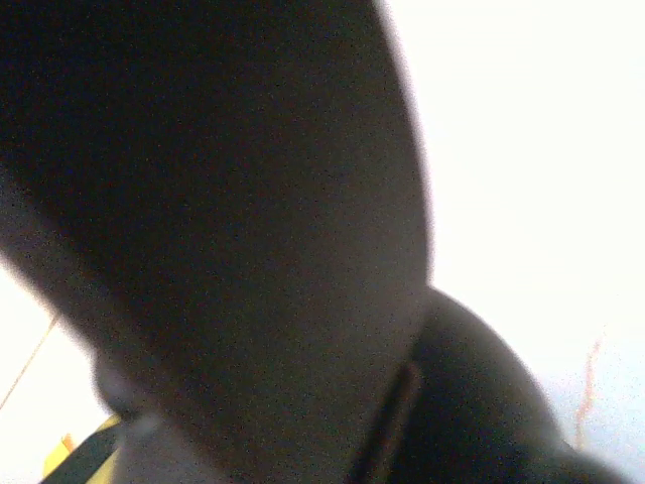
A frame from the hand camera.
Range to point (x=17, y=315)?
449 mm

If I'm looking through this camera, how far away is point (x=566, y=328)?
167 mm

Tell me the distance from the camera to point (x=447, y=50).
243 mm

Please report the distance between the lens and point (x=473, y=25).
236 mm

Relative to point (x=553, y=354), how far back does point (x=597, y=18) sit?
27 mm

Tell me how far into the scene point (x=509, y=292) sits, measured from the camera.
185 mm

What is the distance between point (x=597, y=18) and point (x=566, y=328), measured point to point?
153 mm

